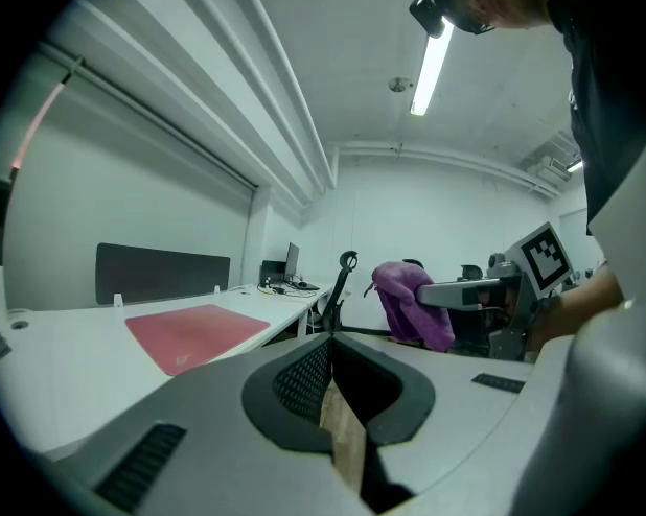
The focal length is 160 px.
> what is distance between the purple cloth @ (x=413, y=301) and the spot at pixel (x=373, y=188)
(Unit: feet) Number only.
8.5
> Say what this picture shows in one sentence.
A wide-angle view of a white-walled office-like room with a white desk holding a reddish-pink mat, a purple cloth in the middle distance, and a person partly visible on the right beside a device with a black-and-white square marker.
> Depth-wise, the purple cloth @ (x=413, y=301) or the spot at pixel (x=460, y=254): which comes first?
purple cloth @ (x=413, y=301)
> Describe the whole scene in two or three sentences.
The camera looks out over a pale grey surface with dark gripper parts in the foreground, inside a room with white walls, ceiling pipes and a bright strip light. On the left, a long white desk holds a reddish-pink mat, a dark divider panel and a monitor further back. Toward the right, a purple cloth hangs near a grey device with a black-and-white marker, and a person in dark clothing stands at the edge of the view.
